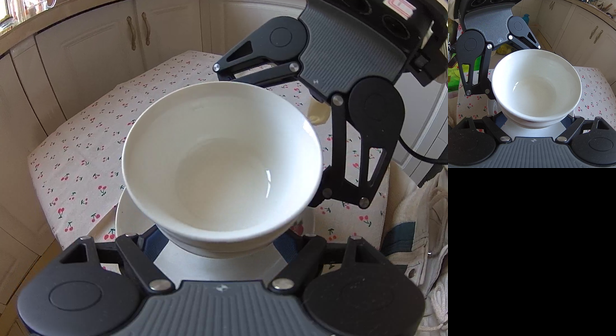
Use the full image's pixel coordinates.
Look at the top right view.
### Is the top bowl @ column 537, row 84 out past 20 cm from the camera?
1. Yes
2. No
2. No

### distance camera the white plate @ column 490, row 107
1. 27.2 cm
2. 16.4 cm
2. 16.4 cm

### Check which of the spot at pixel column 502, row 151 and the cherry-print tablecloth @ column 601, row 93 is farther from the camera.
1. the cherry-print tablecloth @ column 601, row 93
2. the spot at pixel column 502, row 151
1. the cherry-print tablecloth @ column 601, row 93

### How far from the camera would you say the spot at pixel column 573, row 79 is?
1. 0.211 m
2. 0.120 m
2. 0.120 m

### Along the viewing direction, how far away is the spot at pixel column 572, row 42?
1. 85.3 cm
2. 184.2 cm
1. 85.3 cm

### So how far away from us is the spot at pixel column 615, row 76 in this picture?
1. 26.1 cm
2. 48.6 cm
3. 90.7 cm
2. 48.6 cm

